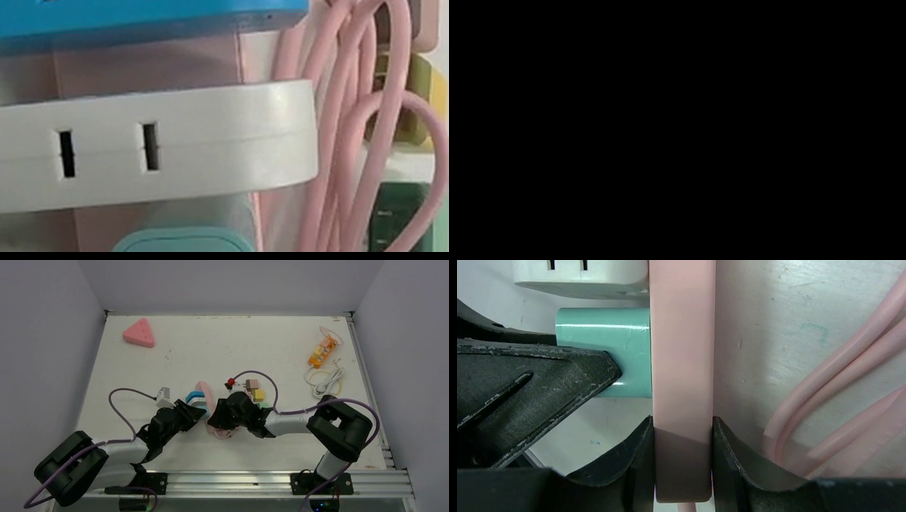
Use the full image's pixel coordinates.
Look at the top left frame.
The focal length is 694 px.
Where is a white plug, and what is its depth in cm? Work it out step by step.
Position in the image: (121, 144)
Edges: (118, 96), (127, 202)
Size in the image = sqrt((127 - 118)^2 + (202 - 96)^2) = 106 px
Physical size ≈ 1.7 cm
Distance = focal length * physical size / size in the image = 694 * 1.7 / 106 = 11.1 cm
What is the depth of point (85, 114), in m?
0.108
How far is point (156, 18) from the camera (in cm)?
10.4
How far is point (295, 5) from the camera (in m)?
0.109
